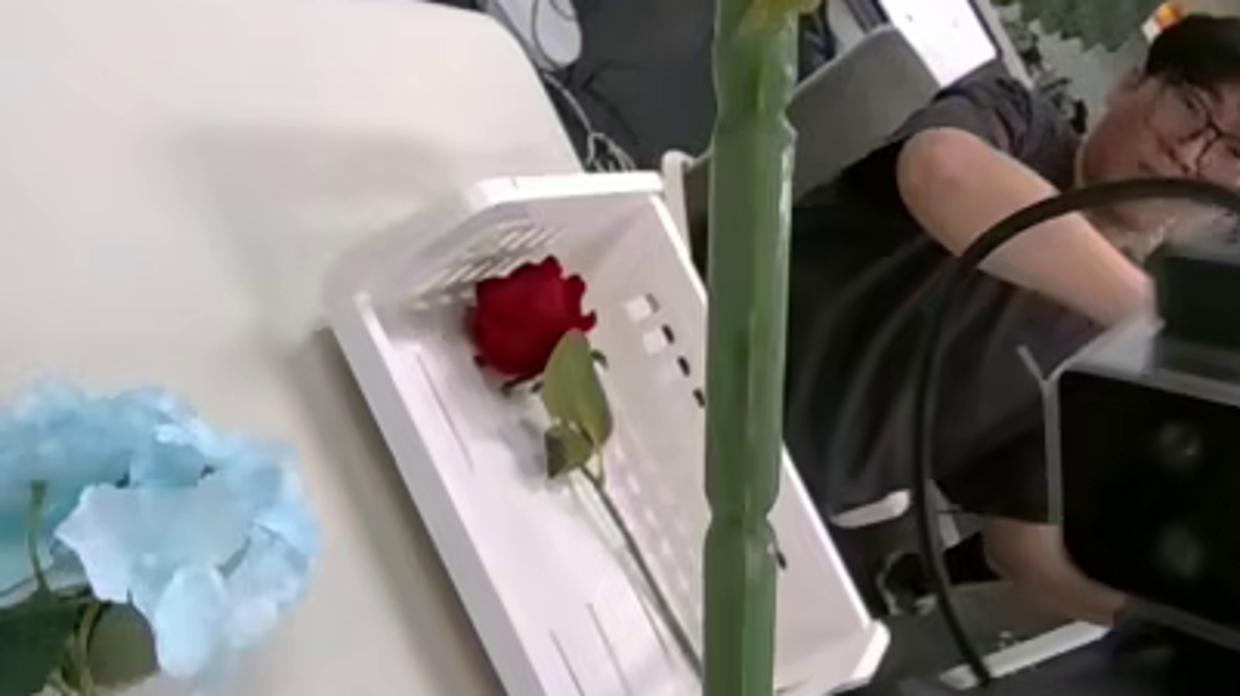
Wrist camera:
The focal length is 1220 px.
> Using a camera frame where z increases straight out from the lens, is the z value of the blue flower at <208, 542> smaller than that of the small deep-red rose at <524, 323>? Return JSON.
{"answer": "yes"}
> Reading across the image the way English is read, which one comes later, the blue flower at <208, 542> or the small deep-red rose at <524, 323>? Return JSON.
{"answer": "the small deep-red rose"}
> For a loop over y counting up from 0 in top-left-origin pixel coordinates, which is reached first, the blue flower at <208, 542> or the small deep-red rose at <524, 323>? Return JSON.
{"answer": "the small deep-red rose"}
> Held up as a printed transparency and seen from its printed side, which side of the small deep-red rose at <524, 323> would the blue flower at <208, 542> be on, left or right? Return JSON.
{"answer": "left"}
